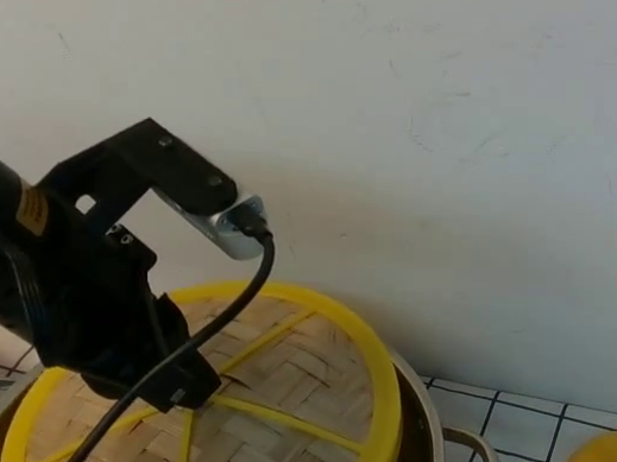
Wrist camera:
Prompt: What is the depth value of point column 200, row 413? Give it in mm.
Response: Point column 200, row 413 appears at a camera distance of 614 millimetres.

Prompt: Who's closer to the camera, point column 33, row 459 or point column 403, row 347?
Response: Looking at point column 33, row 459 and point column 403, row 347, the camera sits closer to point column 33, row 459.

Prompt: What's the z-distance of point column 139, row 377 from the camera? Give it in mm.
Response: The distance from the camera to point column 139, row 377 is 556 millimetres.

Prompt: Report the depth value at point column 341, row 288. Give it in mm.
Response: The estimated depth of point column 341, row 288 from the camera is 738 millimetres.

